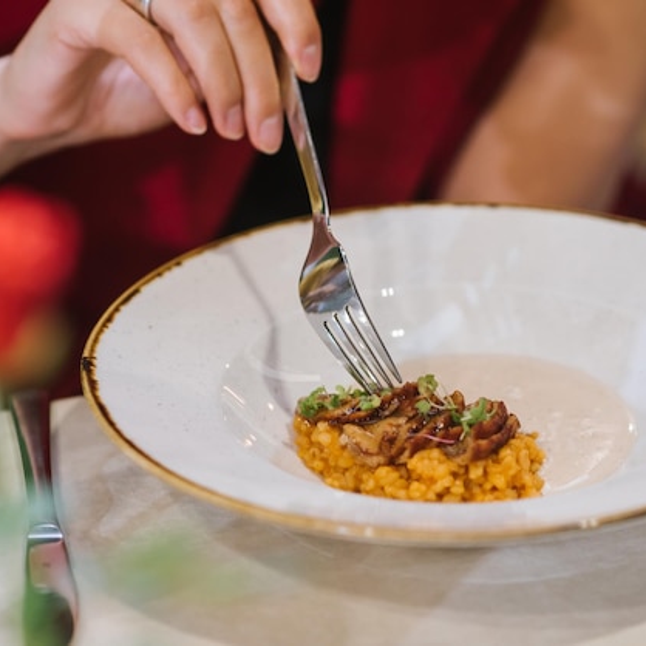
> Who's closer to the camera, the yellow bulgur or the surface at (209, 291)? Answer in a sentence.
Checking the yellow bulgur against the surface at (209, 291), the one with less depth is the yellow bulgur.
> i need the depth for the silver fork
Answer in meters. Answer in a sentence.
In camera coordinates, the silver fork has a depth of 0.675 m.
> Would the surface at (266, 411) be more than 1.3 m from the camera in this shot?
No
> depth from camera for the food on plate
Answer in meters. Answer in a sentence.
Seen from the camera, the food on plate lies at a depth of 0.589 m.
> Give me the range from the camera to the surface at (588, 73). Answer in meters. Answer in a sentence.
The surface at (588, 73) has a depth from the camera of 0.957 m.
> Say whether the surface at (44, 223) is located less than 0.6 m from the camera that shot this.
No
